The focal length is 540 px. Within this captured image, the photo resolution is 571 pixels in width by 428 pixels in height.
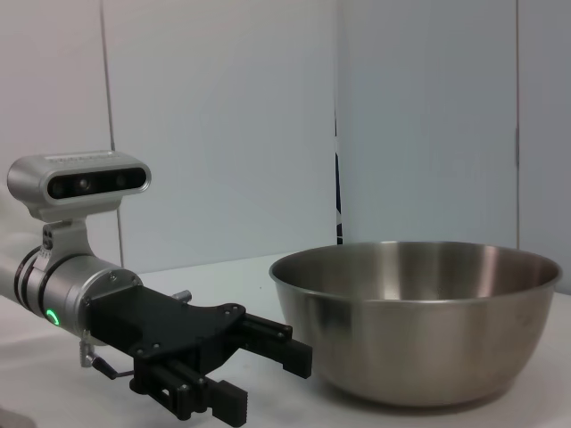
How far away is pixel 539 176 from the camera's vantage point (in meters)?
0.667

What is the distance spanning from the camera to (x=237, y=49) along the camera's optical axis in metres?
0.918

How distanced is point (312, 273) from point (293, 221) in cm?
52.5

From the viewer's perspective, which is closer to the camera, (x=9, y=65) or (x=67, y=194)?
(x=67, y=194)

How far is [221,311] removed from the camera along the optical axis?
1.177 feet

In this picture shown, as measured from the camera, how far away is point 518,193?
0.693m

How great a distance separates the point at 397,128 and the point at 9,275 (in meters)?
0.634

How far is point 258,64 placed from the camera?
0.938 meters

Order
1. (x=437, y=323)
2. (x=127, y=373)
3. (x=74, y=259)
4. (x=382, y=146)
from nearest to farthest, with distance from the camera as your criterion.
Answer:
(x=437, y=323) < (x=74, y=259) < (x=127, y=373) < (x=382, y=146)

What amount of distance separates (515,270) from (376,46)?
0.555 meters

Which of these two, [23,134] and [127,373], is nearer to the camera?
[127,373]

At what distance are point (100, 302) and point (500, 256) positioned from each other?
31.9 cm

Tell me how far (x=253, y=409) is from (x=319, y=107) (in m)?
0.709

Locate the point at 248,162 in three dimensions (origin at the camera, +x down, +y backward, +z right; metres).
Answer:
(-0.093, -0.956, -0.076)

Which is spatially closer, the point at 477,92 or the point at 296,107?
the point at 477,92

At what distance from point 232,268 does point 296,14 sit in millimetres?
460

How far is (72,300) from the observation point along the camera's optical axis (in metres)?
0.361

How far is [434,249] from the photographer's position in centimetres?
50.3

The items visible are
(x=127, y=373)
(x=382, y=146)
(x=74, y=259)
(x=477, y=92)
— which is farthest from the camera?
(x=382, y=146)

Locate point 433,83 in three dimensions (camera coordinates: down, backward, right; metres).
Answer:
(-0.193, -0.795, 0.207)

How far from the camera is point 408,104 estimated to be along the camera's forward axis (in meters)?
0.842

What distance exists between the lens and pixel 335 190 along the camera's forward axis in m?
1.047

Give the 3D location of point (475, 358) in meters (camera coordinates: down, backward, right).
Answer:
(0.093, -0.351, 0.118)
